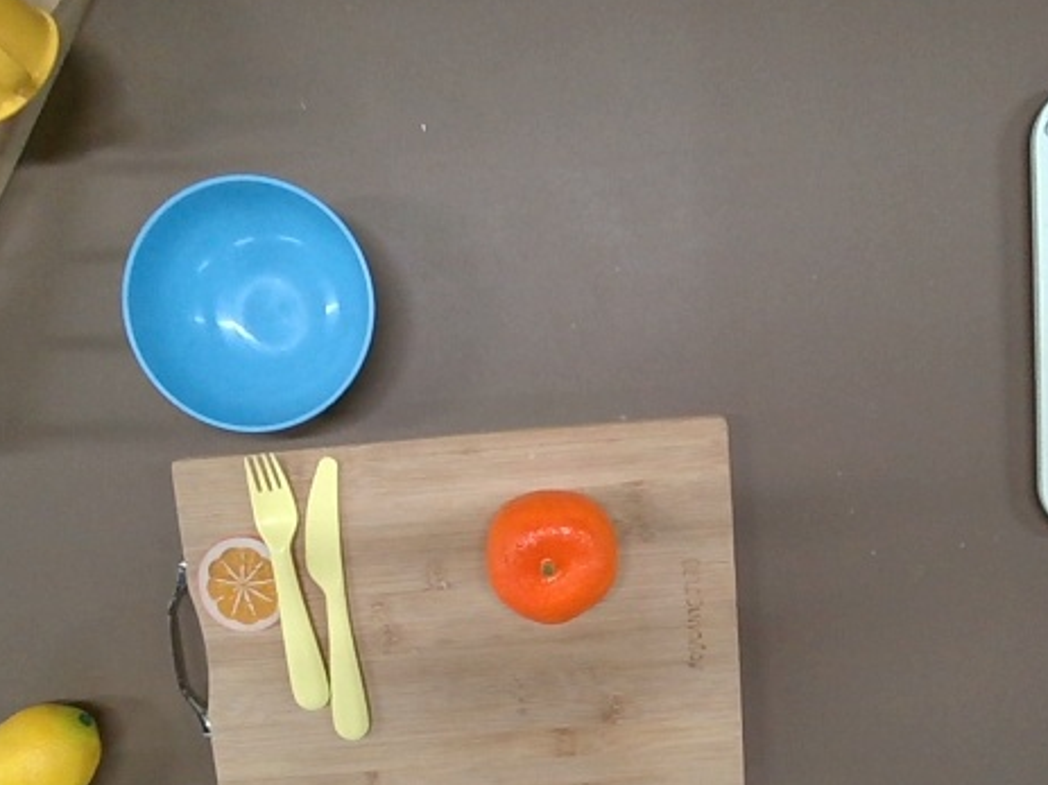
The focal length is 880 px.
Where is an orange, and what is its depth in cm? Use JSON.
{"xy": [551, 550], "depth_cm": 46.8}
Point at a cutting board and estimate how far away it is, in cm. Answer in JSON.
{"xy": [505, 713], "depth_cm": 53.9}
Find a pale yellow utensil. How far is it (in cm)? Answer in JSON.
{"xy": [275, 510], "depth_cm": 51.7}
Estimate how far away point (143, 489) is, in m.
0.535
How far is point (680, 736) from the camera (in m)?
0.540
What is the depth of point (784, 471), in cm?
53.0
